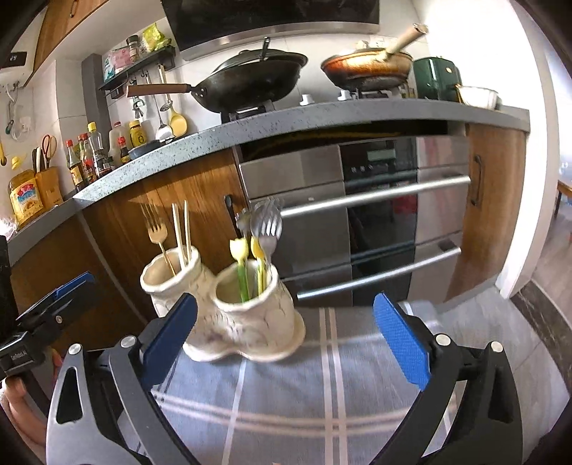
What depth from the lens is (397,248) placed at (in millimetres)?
523

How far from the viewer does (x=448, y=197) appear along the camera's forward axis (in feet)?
1.505

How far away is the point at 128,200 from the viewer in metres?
0.415

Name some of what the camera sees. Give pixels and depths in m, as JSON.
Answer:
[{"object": "silver fork", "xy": [268, 229], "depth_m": 0.251}]

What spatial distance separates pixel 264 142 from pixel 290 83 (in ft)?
0.842

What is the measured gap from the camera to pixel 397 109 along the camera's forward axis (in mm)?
339

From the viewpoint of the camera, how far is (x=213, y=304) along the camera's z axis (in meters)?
0.230

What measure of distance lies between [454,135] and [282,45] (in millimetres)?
788

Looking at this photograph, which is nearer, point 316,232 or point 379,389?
point 379,389

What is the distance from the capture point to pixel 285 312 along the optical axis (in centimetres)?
23.5

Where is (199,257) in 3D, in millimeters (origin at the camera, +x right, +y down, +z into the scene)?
(-96, 26, 238)

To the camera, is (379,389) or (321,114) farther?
(321,114)

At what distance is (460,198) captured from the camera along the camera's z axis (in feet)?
1.509

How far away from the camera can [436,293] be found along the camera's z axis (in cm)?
62.3

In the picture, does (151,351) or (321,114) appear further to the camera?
(321,114)

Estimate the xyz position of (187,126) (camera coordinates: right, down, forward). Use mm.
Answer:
(-428, -484, 838)

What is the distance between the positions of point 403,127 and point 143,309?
36.44 inches

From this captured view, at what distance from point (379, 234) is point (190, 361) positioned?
479mm
